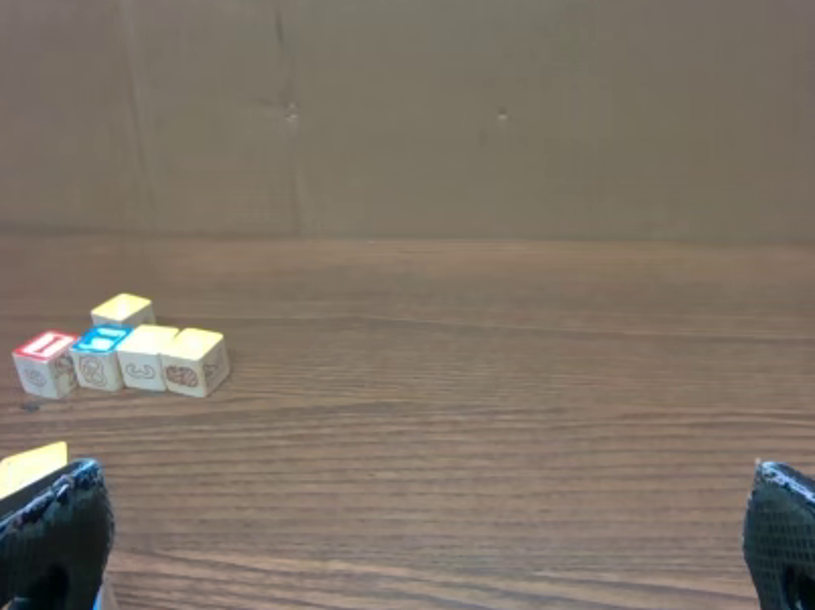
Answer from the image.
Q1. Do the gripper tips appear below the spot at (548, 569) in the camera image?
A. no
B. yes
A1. A

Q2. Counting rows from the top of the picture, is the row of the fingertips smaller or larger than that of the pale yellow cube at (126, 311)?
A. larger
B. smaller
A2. A

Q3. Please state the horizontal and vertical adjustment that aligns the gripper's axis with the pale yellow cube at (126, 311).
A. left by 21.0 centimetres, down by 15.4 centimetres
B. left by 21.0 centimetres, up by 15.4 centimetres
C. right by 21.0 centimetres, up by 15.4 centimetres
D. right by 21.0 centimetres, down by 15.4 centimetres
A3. A

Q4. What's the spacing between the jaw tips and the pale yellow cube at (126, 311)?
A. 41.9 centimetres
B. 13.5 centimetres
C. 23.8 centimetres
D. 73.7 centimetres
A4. A

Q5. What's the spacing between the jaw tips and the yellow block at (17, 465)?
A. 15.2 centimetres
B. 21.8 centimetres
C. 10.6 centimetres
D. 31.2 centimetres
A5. D

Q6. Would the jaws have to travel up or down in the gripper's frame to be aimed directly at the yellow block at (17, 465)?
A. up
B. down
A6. B

